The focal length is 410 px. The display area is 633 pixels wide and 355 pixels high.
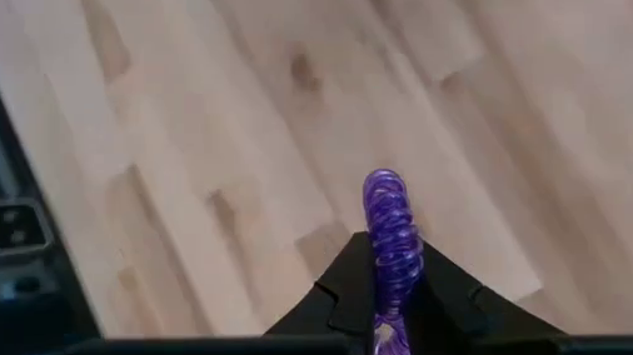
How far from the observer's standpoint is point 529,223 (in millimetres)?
239

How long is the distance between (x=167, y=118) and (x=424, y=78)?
201 mm

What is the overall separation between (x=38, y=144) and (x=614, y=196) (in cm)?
44.7

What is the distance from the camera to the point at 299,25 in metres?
0.297

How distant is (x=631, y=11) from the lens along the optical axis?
0.738 ft

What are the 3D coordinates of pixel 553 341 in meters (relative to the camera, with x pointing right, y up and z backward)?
(0.022, -0.015, -0.036)

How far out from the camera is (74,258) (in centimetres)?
35.7

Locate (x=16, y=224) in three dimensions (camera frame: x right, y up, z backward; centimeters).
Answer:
(-23.4, -3.7, -33.6)

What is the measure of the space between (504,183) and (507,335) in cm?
21.2

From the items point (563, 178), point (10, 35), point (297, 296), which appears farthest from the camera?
point (10, 35)

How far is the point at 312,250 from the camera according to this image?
28.6 cm

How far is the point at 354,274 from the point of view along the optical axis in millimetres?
79

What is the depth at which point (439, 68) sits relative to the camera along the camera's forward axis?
0.262 meters

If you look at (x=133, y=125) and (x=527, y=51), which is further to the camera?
(x=133, y=125)

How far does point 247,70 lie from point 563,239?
0.245 meters

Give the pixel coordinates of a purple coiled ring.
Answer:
(390, 235)

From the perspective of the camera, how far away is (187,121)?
32.5 cm

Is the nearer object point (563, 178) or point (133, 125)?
point (563, 178)
